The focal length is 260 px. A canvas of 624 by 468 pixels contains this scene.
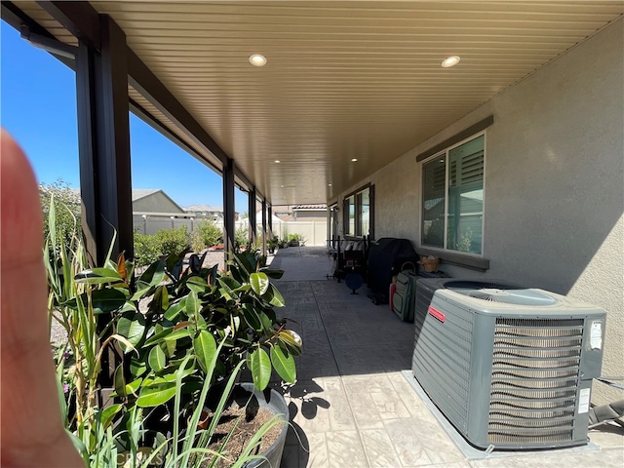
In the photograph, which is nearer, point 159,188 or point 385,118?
point 385,118

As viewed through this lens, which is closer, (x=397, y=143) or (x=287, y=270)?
(x=397, y=143)

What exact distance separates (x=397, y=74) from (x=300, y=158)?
332cm

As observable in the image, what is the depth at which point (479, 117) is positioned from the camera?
3.19 m

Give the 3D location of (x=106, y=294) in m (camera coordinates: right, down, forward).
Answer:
(-0.95, 0.28, 1.21)

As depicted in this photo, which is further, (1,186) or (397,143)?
(397,143)

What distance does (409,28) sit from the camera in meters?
1.85

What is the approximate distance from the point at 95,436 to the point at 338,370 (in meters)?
1.97

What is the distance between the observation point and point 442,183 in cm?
407

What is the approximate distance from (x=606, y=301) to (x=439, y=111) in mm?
2548

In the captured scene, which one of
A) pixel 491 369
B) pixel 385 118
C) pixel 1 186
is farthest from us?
pixel 385 118

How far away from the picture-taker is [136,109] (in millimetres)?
2934

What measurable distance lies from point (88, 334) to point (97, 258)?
92 centimetres

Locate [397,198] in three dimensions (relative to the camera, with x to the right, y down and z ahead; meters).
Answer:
(1.86, -0.78, 5.66)

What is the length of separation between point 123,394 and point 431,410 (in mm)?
2048

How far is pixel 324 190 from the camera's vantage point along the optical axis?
1062 cm

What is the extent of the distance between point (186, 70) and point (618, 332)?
4.00 meters

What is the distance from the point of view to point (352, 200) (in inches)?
388

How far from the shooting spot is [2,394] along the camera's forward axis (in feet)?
1.15

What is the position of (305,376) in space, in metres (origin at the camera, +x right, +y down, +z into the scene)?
(-0.06, 1.35, 2.45)

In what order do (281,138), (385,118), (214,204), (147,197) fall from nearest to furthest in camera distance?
(385,118) < (281,138) < (147,197) < (214,204)

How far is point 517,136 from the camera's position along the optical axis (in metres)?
2.64

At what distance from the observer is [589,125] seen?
1974 millimetres
